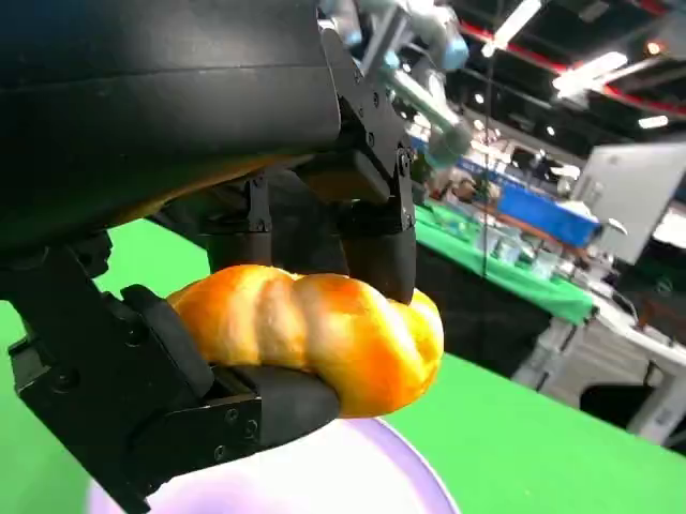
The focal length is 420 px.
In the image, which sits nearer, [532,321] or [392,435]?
[392,435]

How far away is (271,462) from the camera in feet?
0.850

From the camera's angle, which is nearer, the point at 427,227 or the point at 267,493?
the point at 267,493

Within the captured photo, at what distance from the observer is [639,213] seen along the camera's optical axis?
1.177 metres

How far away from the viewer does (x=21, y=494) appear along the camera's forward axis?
0.618ft

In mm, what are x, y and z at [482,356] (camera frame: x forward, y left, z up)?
(1030, -327, -239)

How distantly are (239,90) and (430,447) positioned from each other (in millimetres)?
358

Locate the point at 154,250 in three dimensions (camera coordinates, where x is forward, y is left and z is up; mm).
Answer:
(502, 231, 10)

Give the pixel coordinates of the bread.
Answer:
[322, 332]

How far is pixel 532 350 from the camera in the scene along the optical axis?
39.72 inches

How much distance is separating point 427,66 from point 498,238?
1.030 meters

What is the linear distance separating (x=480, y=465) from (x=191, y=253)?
406 mm

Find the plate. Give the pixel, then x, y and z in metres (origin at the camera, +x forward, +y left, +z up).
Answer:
(355,481), at (0.269, -0.004, -0.143)

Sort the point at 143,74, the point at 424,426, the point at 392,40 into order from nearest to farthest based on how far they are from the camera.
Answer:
the point at 143,74 < the point at 424,426 < the point at 392,40

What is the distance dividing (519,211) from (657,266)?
0.518m

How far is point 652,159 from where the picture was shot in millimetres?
1242

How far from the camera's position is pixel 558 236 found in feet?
3.234

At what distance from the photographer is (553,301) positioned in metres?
0.945

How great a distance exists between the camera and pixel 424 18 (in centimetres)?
160.2
